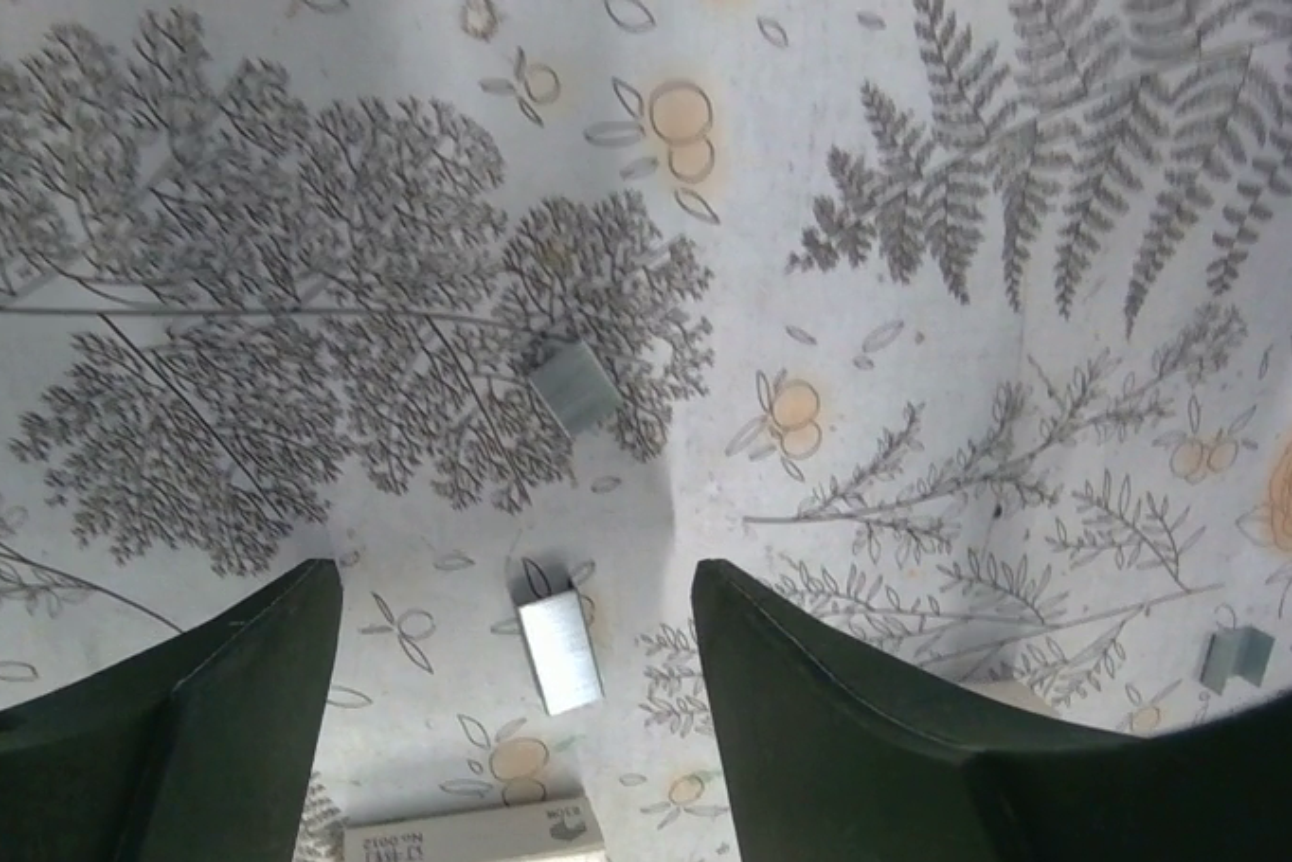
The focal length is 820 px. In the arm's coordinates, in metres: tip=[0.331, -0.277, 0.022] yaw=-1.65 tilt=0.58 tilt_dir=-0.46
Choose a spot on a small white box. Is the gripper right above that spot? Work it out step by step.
Small white box: pixel (508, 857)
Where the gripper would land: (508, 543)
Gap right in the picture ~ -0.004 m
Gap up in the picture ~ -0.065 m
Picture right, in the arm's axes = (cos(yaw), sin(yaw)) = (cos(-1.65), sin(-1.65)) = (-0.079, -0.997)
Picture up, in the arm's axes = (-sin(yaw), cos(yaw)) = (0.997, -0.079)
Move = gap right * picture right + gap up * picture up = -0.004 * (-0.079, -0.997) + (-0.065) * (0.997, -0.079) = (-0.064, 0.009) m
New position = tip + move = (0.331, -0.277) + (-0.064, 0.009) = (0.267, -0.268) m
Distance to move = sqrt((-0.064)**2 + 0.009**2) = 0.065 m
Lined up (within 0.02 m)? 0.065 >= 0.02, so no
